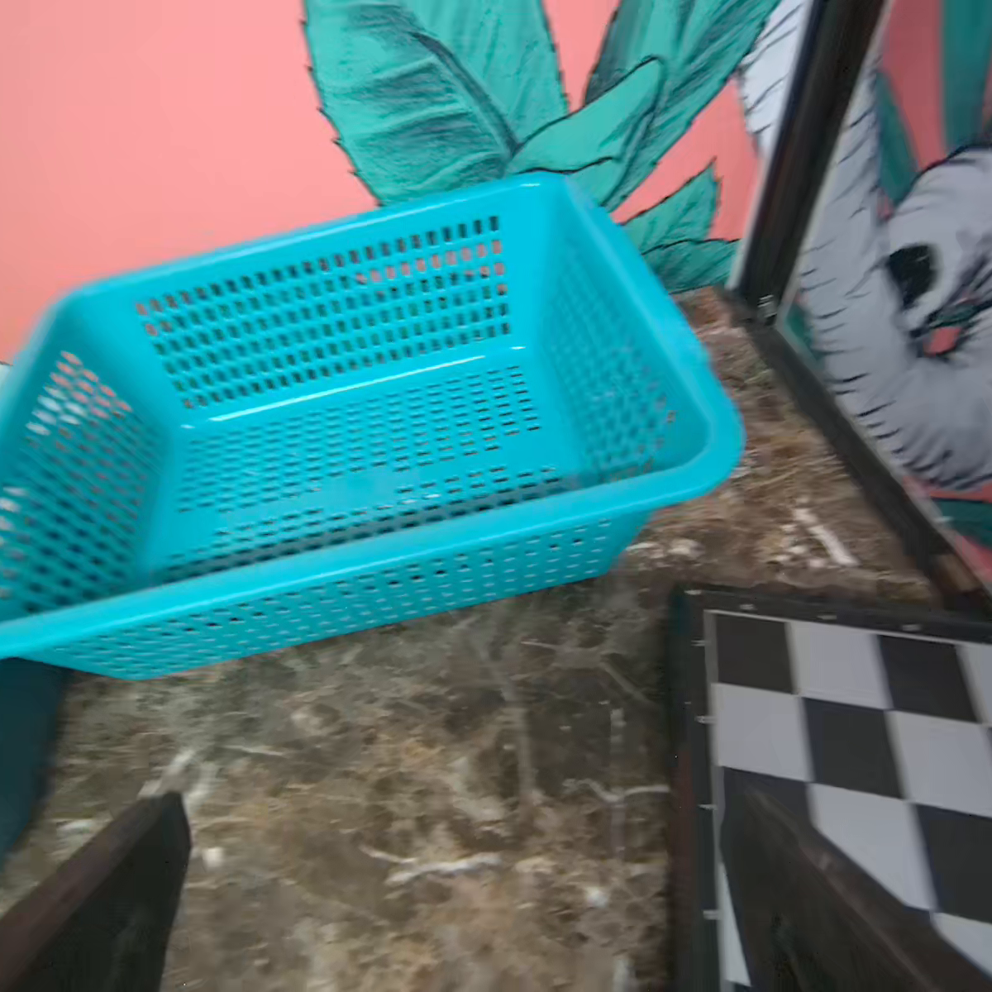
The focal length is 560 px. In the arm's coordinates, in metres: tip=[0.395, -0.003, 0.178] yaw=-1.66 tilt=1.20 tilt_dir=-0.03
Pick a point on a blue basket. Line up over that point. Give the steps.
Blue basket: pixel (379, 418)
Spot straight below the gripper: (512, 951)
Offset right in the image ≈ -0.074 m
Offset up in the image ≈ 0.289 m
Image right, in the arm's axes = (cos(yaw), sin(yaw)) = (cos(-1.66), sin(-1.66)) = (-0.089, -0.996)
Image up, in the arm's axes = (-sin(yaw), cos(yaw)) = (0.996, -0.089)
Move = offset right · image right + offset up · image up = -0.074 · (-0.089, -0.996) + 0.289 · (0.996, -0.089) = (0.294, 0.048) m
Goal = tip + move = (0.395, -0.003) + (0.294, 0.048) = (0.689, 0.045) m
Distance to move = √(0.294² + 0.048²) = 0.298 m
Lined up before moving (within 0.02 m)? 0.298 ≥ 0.02, so no
